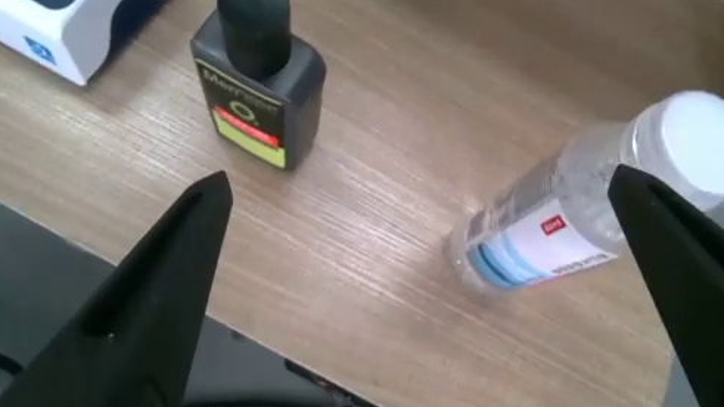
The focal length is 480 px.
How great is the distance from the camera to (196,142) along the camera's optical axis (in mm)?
343

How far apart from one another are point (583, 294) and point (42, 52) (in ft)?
1.36

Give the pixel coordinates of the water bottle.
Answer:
[581, 218]

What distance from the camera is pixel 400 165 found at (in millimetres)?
357

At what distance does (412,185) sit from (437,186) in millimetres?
19

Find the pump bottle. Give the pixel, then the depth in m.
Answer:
[257, 86], 0.255 m

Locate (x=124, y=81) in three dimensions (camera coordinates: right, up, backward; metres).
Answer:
(-0.168, 0.087, -0.347)

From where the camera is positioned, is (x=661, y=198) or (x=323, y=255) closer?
(x=661, y=198)

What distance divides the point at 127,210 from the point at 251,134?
3.81 inches

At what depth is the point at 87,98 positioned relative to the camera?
1.112 ft

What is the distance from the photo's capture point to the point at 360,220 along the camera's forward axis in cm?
34.3

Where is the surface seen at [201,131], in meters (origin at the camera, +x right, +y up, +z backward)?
(-0.113, 0.051, -0.345)

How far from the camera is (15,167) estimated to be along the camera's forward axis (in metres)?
0.32

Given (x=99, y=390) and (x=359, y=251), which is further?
(x=359, y=251)

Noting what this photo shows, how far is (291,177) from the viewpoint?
1.129ft

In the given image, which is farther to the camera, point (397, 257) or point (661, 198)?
point (397, 257)

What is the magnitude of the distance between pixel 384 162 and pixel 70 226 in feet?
0.70

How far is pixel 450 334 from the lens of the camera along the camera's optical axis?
331 millimetres

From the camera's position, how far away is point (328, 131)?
1.167ft
